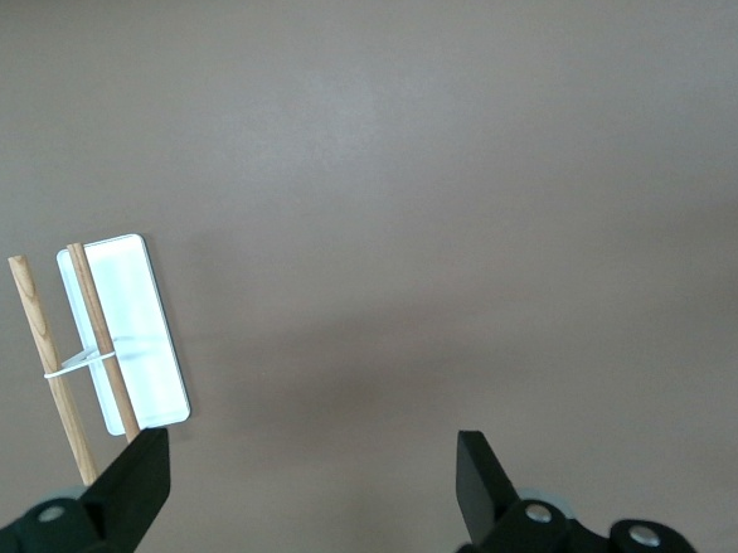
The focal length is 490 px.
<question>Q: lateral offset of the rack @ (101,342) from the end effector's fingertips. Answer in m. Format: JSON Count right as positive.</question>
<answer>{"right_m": -0.237}</answer>
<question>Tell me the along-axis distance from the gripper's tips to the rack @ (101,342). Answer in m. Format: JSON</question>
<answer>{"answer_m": 0.320}</answer>
